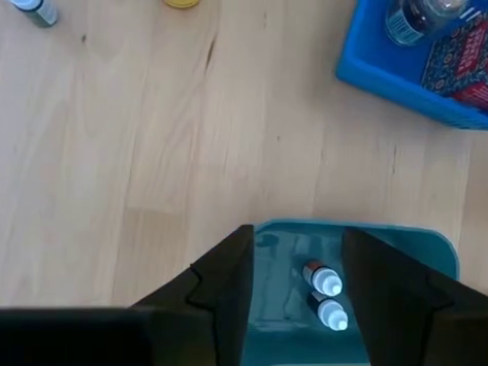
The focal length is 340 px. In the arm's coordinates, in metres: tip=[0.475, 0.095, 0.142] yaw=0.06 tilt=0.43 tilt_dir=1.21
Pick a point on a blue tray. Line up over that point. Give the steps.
Blue tray: pixel (398, 63)
Going straight down, the gripper lands at: (247, 215)
Offset right in the image ≈ 0.128 m
Offset up in the image ≈ 0.128 m
Image right, in the arm's axes = (cos(yaw), sin(yaw)) = (cos(0.06), sin(0.06)) = (0.998, 0.060)
Image up, in the arm's axes = (-sin(yaw), cos(yaw)) = (-0.060, 0.998)
Move = offset right × image right + offset up × image up = 0.128 × (0.998, 0.060) + 0.128 × (-0.060, 0.998) = (0.120, 0.135) m
Target = tip + move = (0.475, 0.095) + (0.120, 0.135) = (0.595, 0.230) m
Length of the move = √(0.120² + 0.135²) = 0.181 m
Already lined up (within 0.02 m)? 0.181 ≥ 0.02, so no
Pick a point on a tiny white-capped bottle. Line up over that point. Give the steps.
Tiny white-capped bottle: pixel (320, 276)
Going straight down, the gripper lands at: (247, 215)
Offset right in the image ≈ 0.048 m
Offset up in the image ≈ -0.042 m
Image right, in the arm's axes = (cos(yaw), sin(yaw)) = (cos(0.06), sin(0.06)) = (0.998, 0.060)
Image up, in the arm's axes = (-sin(yaw), cos(yaw)) = (-0.060, 0.998)
Move = offset right × image right + offset up × image up = 0.048 × (0.998, 0.060) + (-0.042) × (-0.060, 0.998) = (0.050, -0.039) m
Target = tip + move = (0.475, 0.095) + (0.050, -0.039) = (0.525, 0.056) m
Length of the move = √(0.050² + (-0.039)²) = 0.063 m
Already lined up (within 0.02 m)? 0.063 ≥ 0.02, so no
